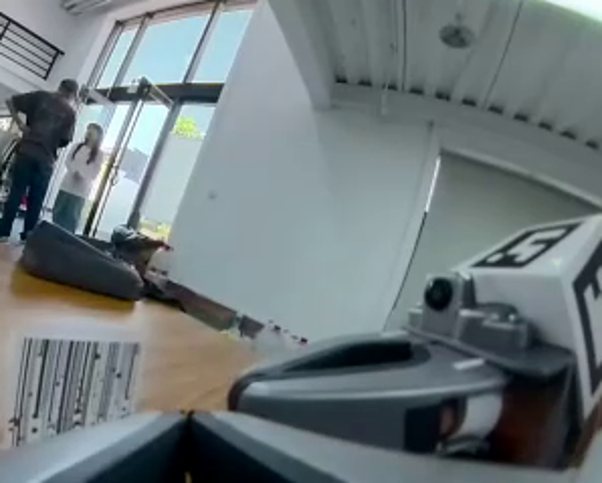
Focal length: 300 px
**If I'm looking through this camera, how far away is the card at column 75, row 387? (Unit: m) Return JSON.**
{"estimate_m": 0.133}

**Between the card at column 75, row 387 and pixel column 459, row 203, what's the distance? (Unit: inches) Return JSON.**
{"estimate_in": 125.3}

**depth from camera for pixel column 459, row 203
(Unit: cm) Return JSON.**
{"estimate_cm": 287.0}

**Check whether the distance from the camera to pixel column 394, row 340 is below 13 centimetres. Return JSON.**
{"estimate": false}

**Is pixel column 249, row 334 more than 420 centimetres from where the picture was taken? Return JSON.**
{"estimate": false}

